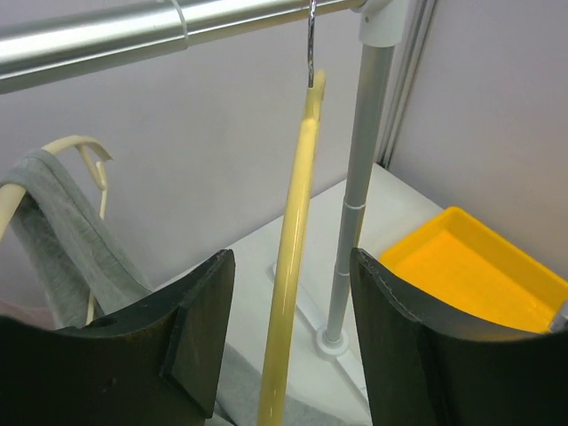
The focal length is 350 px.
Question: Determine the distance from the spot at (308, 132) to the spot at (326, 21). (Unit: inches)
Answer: Somewhere around 18.0 in.

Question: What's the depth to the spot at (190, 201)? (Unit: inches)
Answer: Estimated at 24.4 in.

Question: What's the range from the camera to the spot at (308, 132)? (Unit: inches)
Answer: Around 8.4 in.

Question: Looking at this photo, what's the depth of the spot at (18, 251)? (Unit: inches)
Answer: Approximately 18.5 in.

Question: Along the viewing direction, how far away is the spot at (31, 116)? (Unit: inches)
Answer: That's 15.2 in.

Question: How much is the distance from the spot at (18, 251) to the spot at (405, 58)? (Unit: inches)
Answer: I get 31.7 in.

